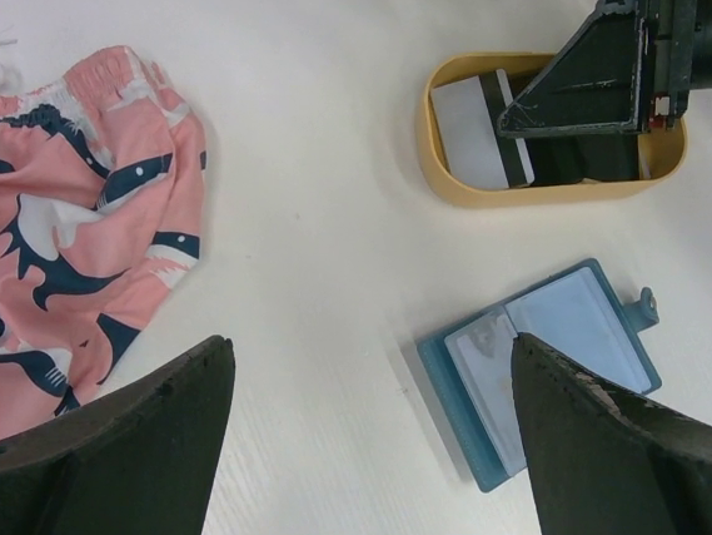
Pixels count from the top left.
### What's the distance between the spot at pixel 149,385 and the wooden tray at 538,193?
0.318 m

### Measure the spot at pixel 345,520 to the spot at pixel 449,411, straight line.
0.096 m

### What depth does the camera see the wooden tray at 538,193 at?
0.367 m

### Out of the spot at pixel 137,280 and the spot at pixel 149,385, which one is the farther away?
the spot at pixel 137,280

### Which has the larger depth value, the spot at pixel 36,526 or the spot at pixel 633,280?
the spot at pixel 633,280

